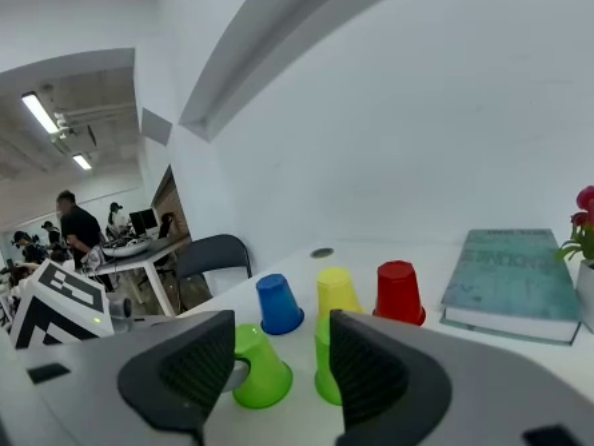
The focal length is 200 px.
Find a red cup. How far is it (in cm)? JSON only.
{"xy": [399, 302], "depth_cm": 21.3}
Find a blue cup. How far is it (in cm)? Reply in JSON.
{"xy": [280, 313], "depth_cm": 28.3}
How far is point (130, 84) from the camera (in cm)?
243.6
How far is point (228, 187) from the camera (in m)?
1.113
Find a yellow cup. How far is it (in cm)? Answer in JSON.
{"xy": [337, 293], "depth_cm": 24.7}
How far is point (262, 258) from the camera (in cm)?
104.8
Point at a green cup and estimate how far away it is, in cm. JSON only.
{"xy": [266, 386], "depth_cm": 17.0}
